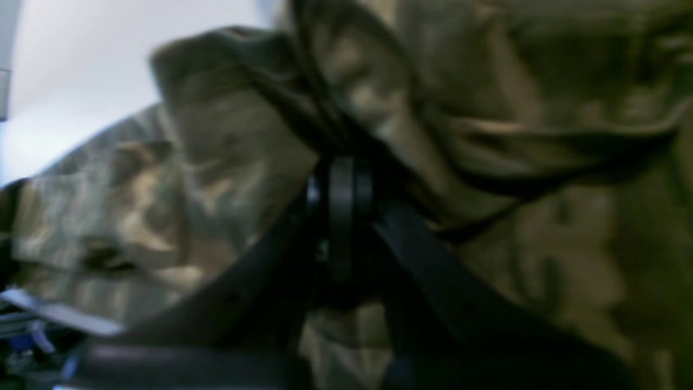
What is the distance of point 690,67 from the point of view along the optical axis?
0.256 feet

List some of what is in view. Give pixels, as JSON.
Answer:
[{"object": "cloth", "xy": [515, 80]}]

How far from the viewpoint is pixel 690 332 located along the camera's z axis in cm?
8.2

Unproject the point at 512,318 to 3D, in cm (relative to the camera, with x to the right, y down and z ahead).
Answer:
(2.9, 2.2, 5.3)

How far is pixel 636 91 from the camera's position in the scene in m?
0.09

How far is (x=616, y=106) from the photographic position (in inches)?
3.44

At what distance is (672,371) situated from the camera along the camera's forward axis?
85mm

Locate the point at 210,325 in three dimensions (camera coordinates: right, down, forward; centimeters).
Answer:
(-2.4, 2.3, 5.1)

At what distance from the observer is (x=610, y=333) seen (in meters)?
0.09

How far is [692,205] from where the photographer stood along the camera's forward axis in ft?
0.27

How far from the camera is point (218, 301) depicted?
57 mm
